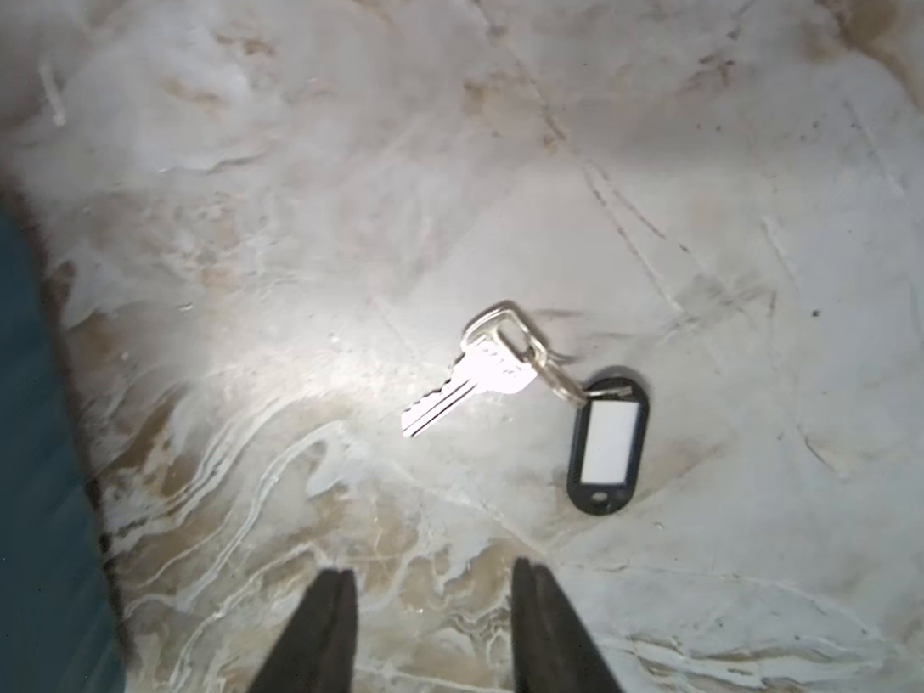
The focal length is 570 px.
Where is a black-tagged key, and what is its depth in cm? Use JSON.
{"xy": [609, 431], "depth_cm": 17.9}
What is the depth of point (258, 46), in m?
0.15
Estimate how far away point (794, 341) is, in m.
0.17
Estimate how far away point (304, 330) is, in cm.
17.8
